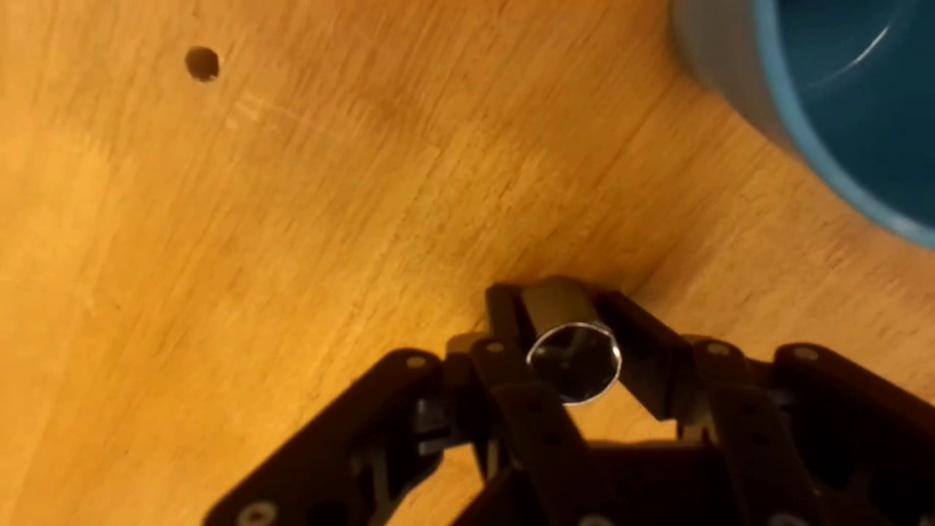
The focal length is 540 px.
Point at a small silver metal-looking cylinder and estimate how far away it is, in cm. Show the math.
Location: (573, 359)
Endpoints: (532, 285), (598, 396)
Size in the image = sqrt((598 - 532)^2 + (396 - 285)^2) = 129 px
Real size: about 3.7 cm
Depth = focal length * real size / size in the image = 540 * 3.7 / 129 = 15.5 cm
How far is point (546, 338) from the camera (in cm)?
15.1
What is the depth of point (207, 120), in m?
0.160
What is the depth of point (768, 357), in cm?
17.0
